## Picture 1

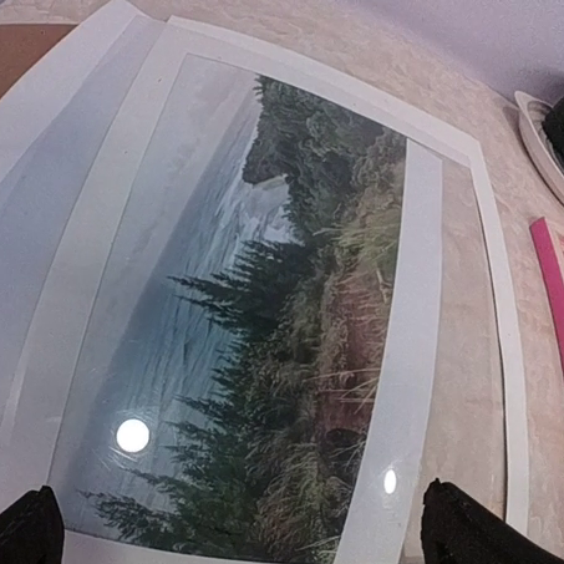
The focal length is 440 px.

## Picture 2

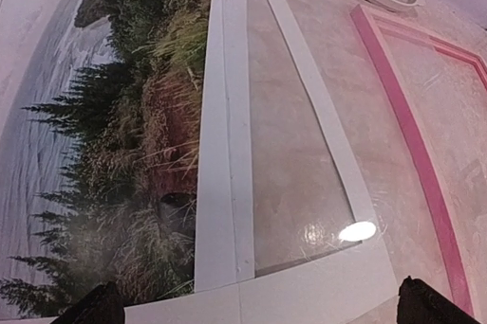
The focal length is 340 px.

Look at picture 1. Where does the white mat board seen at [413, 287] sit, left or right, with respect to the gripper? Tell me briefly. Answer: Right, no doubt.
